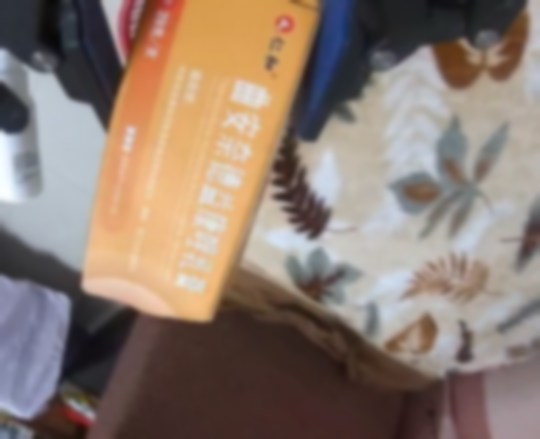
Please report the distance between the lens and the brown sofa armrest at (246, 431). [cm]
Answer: 59.3 cm
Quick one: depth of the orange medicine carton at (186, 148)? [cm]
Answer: 9.6 cm
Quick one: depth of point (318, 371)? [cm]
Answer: 73.5 cm
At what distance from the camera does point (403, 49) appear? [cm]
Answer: 7.3 cm
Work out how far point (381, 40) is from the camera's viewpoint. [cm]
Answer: 7.0 cm
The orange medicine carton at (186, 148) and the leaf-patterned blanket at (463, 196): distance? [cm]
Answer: 40.0 cm
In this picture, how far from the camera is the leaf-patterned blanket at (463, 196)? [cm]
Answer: 40.3 cm
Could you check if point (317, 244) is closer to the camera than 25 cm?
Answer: No
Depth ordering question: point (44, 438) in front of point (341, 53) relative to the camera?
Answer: No
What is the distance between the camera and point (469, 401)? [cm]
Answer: 74.9 cm
